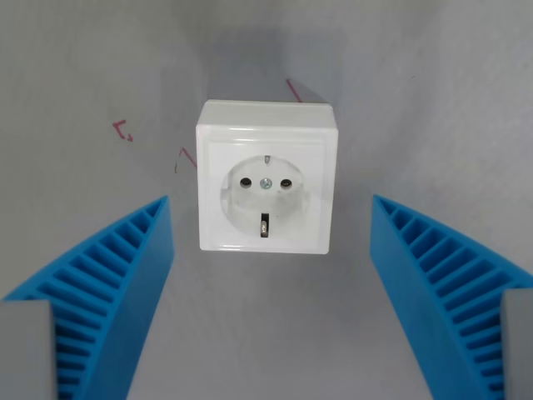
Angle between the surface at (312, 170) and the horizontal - 4°
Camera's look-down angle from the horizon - 66°
